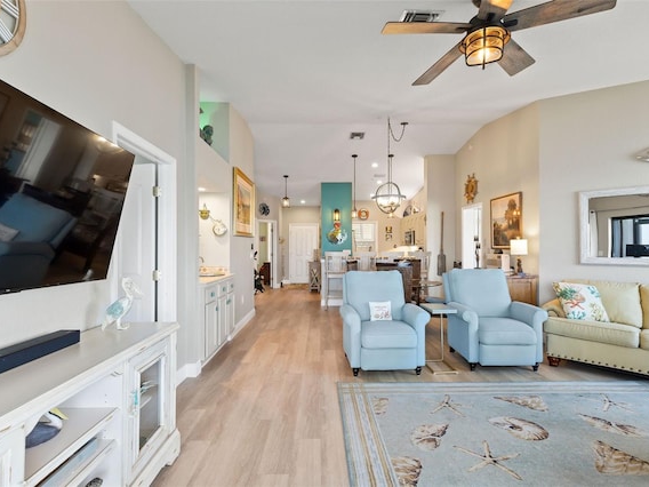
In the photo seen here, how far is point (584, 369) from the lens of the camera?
3.46 m

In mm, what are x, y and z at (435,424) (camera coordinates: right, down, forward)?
(802, 1302, 2423)

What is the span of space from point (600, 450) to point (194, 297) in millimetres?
3346

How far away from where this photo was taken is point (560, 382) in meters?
3.16

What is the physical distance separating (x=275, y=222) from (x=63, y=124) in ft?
31.9

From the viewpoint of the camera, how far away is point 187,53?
3149mm

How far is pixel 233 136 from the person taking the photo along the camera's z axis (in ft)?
15.1

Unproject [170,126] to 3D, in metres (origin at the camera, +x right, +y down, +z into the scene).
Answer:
(-1.39, -1.06, 3.03)

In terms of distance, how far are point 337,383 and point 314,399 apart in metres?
0.39

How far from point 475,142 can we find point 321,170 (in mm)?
3461

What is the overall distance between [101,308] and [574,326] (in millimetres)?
4144

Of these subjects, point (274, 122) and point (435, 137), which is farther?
point (435, 137)

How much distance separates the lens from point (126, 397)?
1.55 m

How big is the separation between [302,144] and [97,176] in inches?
197

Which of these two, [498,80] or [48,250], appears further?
[498,80]

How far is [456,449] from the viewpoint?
6.99 feet

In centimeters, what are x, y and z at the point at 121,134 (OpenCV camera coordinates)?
(-137, -74, 227)

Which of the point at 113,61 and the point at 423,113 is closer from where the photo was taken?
the point at 113,61

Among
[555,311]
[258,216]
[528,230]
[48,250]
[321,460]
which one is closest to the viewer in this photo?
[48,250]

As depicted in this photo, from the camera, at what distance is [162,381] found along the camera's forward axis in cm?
194

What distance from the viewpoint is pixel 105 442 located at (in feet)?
4.82

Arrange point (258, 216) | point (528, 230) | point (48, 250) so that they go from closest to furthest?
point (48, 250)
point (528, 230)
point (258, 216)

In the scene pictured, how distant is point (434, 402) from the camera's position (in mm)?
2751
